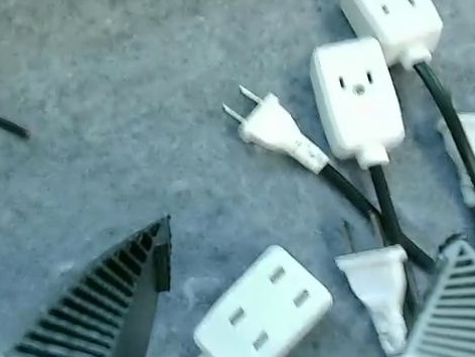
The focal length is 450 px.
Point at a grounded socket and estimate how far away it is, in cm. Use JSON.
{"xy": [356, 97], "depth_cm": 19.4}
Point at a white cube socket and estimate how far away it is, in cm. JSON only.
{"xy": [264, 326], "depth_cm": 16.4}
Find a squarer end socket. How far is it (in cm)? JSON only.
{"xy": [391, 10], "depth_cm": 20.5}
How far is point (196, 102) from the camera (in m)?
0.22
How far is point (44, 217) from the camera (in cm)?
21.1
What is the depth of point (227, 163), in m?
0.21
